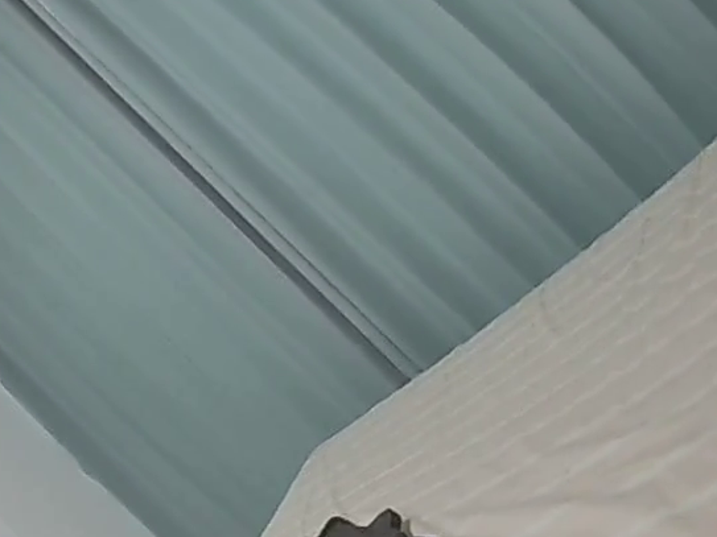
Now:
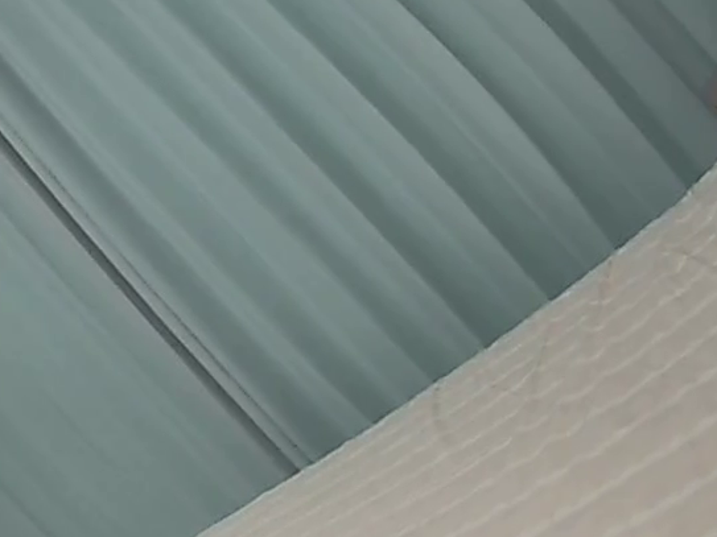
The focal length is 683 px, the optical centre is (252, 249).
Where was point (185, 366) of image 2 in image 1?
[295, 288]
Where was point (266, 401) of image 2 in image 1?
[376, 316]
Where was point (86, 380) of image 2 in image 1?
[200, 310]
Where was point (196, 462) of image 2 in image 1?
[307, 383]
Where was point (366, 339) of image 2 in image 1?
[468, 250]
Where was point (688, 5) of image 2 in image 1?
out of view
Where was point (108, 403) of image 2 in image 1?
[222, 330]
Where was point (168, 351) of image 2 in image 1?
[278, 275]
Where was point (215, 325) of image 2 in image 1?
[322, 246]
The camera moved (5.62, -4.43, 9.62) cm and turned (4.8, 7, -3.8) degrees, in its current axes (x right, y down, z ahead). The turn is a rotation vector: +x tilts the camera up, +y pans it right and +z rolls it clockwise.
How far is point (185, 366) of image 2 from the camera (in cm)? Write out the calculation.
Match in image 1: (295, 288)
Lens distortion: small
Corrected for the turn = (295, 288) rotated by (-4.8, -7, 3.8) degrees = (207, 346)
Shift in x = 207 − 185 = 22 px
Pixels from centre = 207 − 252 = -45 px
Depth = (focal length × move right − pixels from centre × move ahead) ÷ shift = (683 × 5.62 − (-45) × 9.62) ÷ 22 = (3838.46 − (-432.9)) ÷ 22 = 4271.36 ÷ 22 = 194.2 cm
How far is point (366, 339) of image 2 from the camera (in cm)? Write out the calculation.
Match in image 1: (468, 250)
Lens distortion: small
Corrected for the turn = (468, 250) rotated by (-4.8, -7, 3.8) degrees = (378, 318)
Shift in y = 318 − 339 = -21 px
Pixels from centre = 318 − 249 = 69 px
Depth = (focal length × move down − pixels from centre × move ahead) ÷ shift = (683 × (-4.43) − 69 × 9.62) ÷ (-21) = (-3025.69 − 663.78) ÷ (-21) = -3689.47 ÷ (-21) = 175.7 cm
